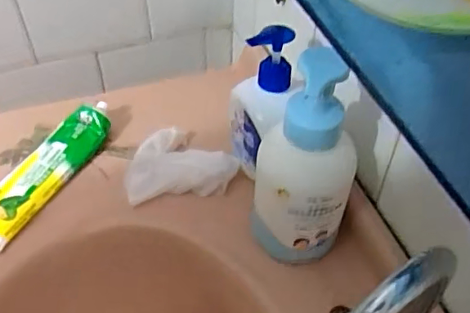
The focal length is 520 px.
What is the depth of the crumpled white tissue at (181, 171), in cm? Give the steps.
Edge pixels: (123, 178), (239, 163)
Physical size: about 12.2 cm
Size in pixels = sqrt((239 - 123)^2 + (178 - 163)^2) = 117 px
Distance = focal length * physical size / size in pixels = 520 * 12.2 / 117 = 54.2 cm
